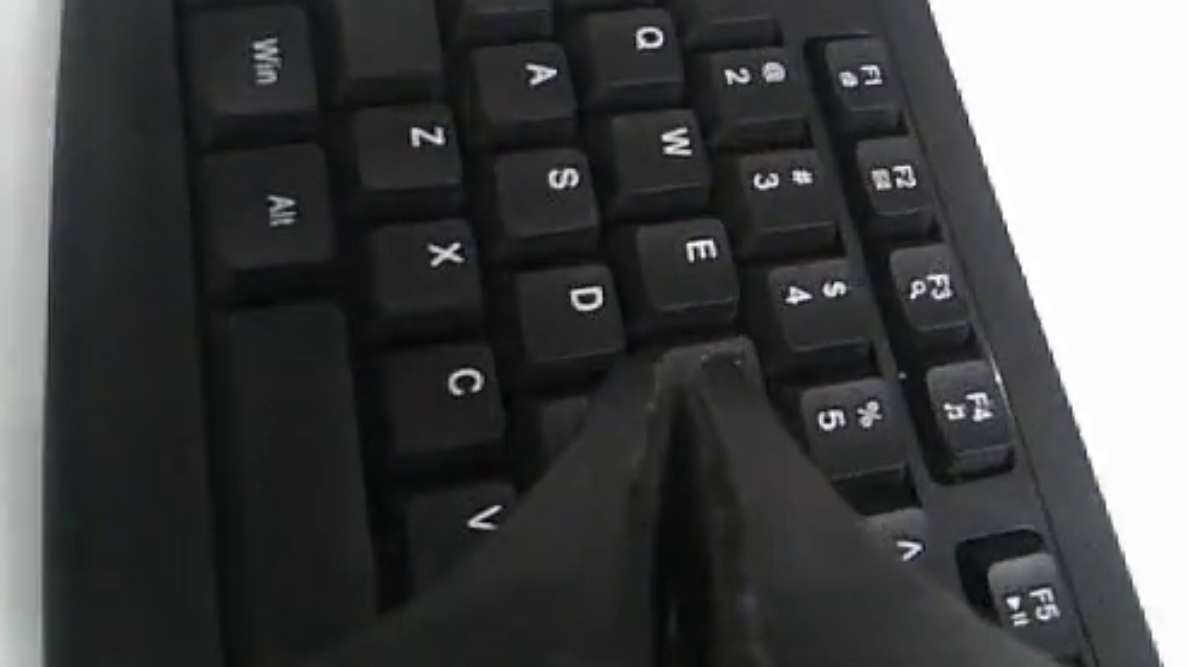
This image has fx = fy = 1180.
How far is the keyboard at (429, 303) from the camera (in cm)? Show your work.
Actual size ≈ 14.1 cm
Edges: (48, 338), (1010, 252)
Apparent size = √((1010 - 48)² + (338 - 252)²) = 966 px
Depth = focal length · actual size / apparent size = 1180 · 14.1 / 966 = 17.2 cm
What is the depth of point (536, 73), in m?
0.183
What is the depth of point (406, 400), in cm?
15.7
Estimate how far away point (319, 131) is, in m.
0.173
